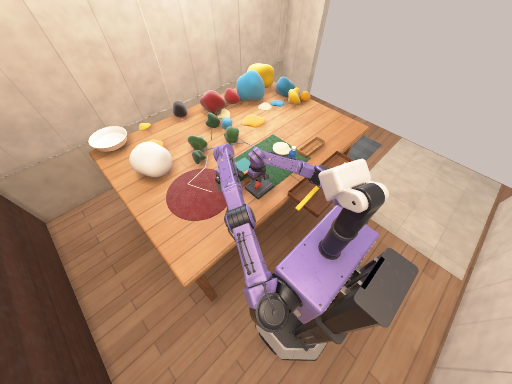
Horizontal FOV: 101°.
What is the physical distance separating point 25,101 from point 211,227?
62.16 inches

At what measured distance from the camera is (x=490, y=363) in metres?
1.069

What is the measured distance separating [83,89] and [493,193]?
12.985 ft

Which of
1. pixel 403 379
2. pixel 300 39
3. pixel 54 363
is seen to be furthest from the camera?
pixel 300 39

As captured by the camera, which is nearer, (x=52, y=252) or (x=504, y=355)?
(x=504, y=355)

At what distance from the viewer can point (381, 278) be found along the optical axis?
549 millimetres

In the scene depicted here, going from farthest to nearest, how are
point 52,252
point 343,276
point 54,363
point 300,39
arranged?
point 300,39
point 52,252
point 54,363
point 343,276

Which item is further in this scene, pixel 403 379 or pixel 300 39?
pixel 300 39

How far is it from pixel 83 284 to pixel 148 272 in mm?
482

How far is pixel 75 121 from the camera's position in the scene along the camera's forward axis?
1.681 m

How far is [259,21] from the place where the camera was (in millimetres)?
2315

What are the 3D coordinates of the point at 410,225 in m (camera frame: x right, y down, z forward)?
(1.454, 0.315, 1.980)

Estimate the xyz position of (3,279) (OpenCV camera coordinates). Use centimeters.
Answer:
(-131.3, 45.5, 109.4)

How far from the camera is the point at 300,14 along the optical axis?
241.5cm

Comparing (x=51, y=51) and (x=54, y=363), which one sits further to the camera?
(x=51, y=51)

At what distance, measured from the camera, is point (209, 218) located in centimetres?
114.6

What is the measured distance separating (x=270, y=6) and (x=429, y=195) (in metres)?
2.650

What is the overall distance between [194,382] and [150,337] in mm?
409

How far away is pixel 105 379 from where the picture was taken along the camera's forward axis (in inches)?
49.80

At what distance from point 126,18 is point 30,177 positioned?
143.8cm

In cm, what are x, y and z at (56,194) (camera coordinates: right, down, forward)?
(-178.2, 2.2, 187.9)

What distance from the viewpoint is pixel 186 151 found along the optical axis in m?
1.470

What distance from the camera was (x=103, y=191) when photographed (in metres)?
2.175
